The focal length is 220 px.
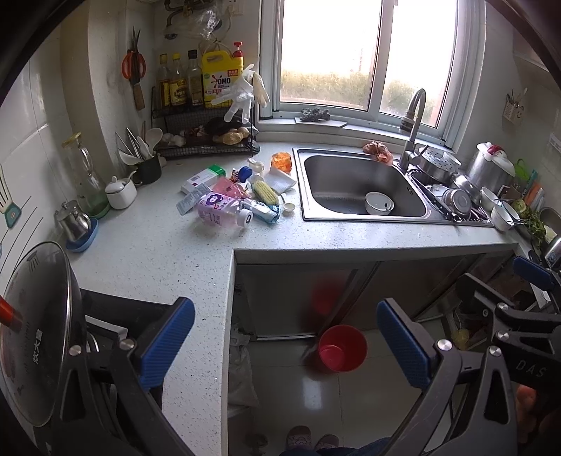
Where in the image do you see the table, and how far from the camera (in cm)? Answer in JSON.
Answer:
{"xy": [168, 259], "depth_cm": 38.7}

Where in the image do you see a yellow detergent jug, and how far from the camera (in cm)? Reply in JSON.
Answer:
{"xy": [219, 85], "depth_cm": 54.8}

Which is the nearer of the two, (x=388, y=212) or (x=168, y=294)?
(x=168, y=294)

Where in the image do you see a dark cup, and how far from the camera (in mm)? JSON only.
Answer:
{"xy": [149, 171], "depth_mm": 553}

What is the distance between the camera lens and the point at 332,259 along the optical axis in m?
0.445

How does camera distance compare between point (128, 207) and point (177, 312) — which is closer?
point (177, 312)

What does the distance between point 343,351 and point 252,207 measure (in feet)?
2.723

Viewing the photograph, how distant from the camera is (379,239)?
0.450 m

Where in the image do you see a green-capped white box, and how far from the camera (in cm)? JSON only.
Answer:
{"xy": [203, 177], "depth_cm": 55.6}

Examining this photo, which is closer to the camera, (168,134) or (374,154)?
(168,134)

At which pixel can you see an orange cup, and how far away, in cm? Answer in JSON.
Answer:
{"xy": [281, 161], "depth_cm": 58.1}

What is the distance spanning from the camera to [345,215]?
1.655 ft

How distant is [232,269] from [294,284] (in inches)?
7.96

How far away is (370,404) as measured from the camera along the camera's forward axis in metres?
0.725

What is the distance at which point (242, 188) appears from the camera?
523 millimetres

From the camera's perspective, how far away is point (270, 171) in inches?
23.32

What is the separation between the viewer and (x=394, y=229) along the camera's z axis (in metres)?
0.475

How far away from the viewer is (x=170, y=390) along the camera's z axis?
0.218 meters

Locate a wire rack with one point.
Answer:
[206,140]

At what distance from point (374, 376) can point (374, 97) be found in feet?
4.402

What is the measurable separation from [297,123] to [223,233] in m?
0.559

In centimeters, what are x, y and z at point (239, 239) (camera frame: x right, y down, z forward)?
(-9.3, 1.0, 43.6)

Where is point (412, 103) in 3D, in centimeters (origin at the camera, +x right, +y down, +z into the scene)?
(36.8, -37.4, 43.9)
